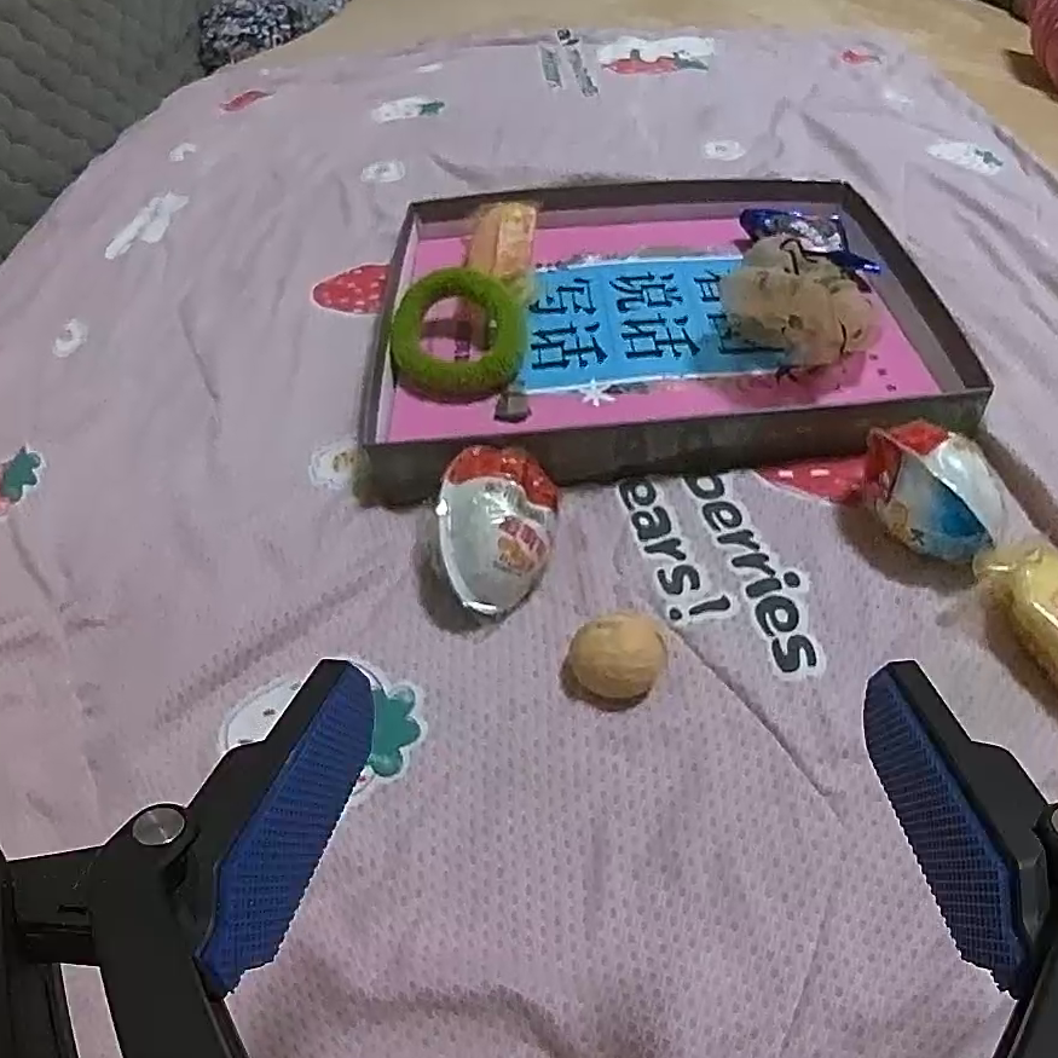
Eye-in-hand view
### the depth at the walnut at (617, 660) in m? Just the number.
0.250

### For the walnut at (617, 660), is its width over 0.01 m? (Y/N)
Y

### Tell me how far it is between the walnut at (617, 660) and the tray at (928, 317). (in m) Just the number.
0.281

